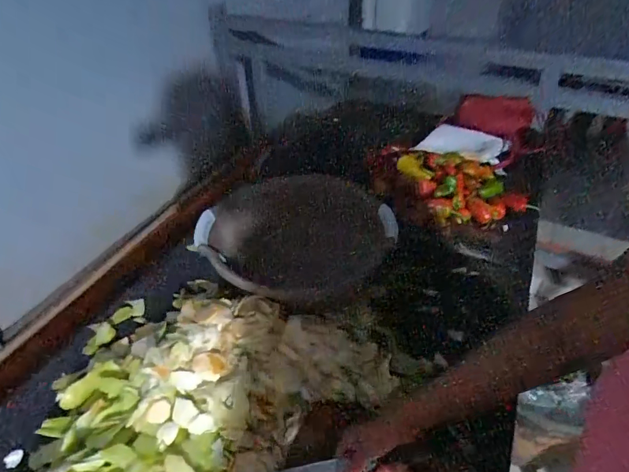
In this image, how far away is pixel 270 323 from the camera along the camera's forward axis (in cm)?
70.2

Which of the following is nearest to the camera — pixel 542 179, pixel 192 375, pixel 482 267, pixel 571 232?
pixel 192 375

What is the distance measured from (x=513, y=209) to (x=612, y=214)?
244mm

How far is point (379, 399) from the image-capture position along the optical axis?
670mm

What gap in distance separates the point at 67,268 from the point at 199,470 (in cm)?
95.2

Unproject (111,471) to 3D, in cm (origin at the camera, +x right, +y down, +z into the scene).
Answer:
(-25.5, 29.6, 52.8)

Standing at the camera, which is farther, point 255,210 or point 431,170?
point 431,170

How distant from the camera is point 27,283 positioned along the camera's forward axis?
1274 millimetres

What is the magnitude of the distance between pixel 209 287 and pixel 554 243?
82.1 cm

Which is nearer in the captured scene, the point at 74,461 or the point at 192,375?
the point at 74,461

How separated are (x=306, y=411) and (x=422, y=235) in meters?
0.500

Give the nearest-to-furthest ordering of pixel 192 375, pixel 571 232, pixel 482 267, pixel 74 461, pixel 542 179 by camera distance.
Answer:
1. pixel 74 461
2. pixel 192 375
3. pixel 482 267
4. pixel 571 232
5. pixel 542 179

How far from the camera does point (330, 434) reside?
629 mm

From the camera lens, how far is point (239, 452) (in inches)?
23.14

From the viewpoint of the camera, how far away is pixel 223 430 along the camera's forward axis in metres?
0.597

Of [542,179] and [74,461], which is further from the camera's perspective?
[542,179]

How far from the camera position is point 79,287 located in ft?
4.461

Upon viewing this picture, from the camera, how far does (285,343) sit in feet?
2.265

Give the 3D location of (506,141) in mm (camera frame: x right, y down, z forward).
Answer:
(561, -276, 1226)

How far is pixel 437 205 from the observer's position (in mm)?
1000

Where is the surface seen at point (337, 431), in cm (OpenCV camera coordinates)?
(3.5, 29.5, 63.3)

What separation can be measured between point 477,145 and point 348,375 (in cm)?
87.6

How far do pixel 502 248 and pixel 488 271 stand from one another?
0.310 ft
